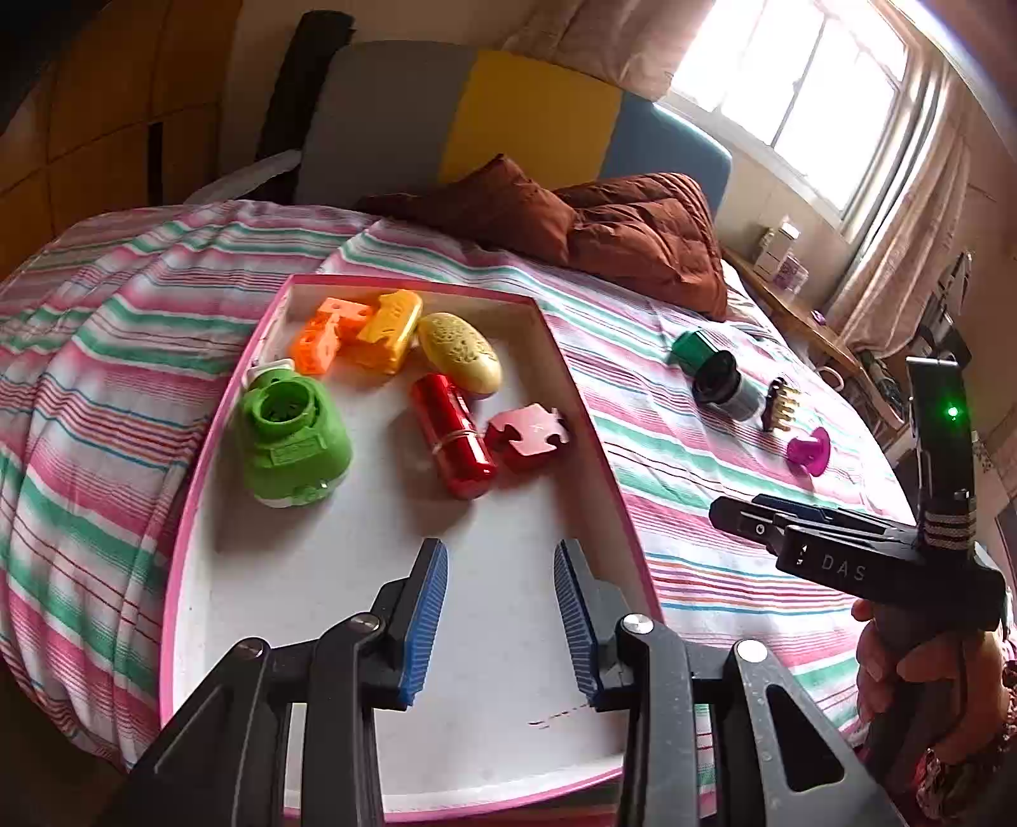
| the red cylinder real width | 24 millimetres |
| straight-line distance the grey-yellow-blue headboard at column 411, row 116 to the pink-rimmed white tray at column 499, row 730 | 1081 millimetres |
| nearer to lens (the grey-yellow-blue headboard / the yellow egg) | the yellow egg |
